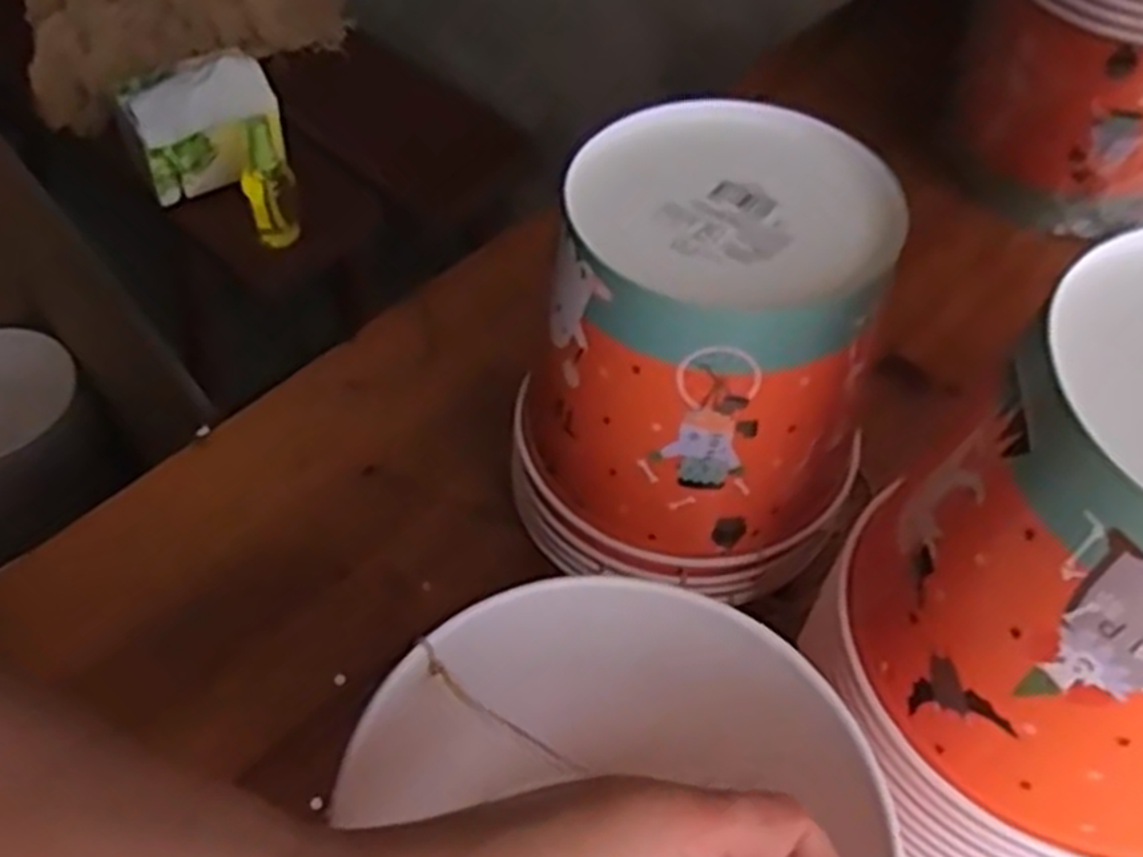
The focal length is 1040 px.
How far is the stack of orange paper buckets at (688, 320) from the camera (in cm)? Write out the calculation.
Endpoints: (756, 102), (655, 580)
Actual span: about 21.2 cm
Apparent span = sqrt((756 - 655)^2 + (580 - 102)^2) = 489 px
Distance = focal length * actual span / apparent span = 1040 * 21.2 / 489 = 45.1 cm
